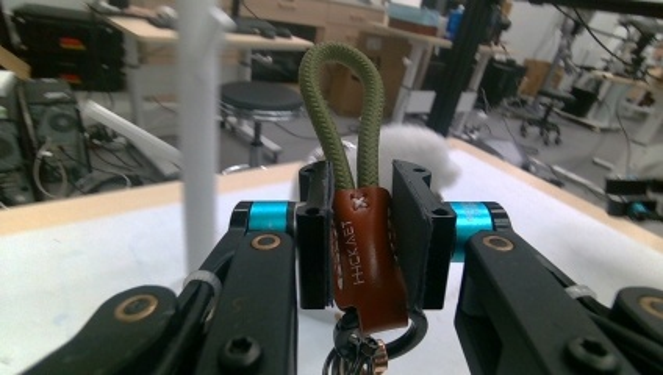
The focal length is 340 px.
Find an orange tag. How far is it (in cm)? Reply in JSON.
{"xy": [369, 285], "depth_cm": 8.8}
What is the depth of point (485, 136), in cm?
312.9
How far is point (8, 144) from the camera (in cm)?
109.5
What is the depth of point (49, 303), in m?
0.25
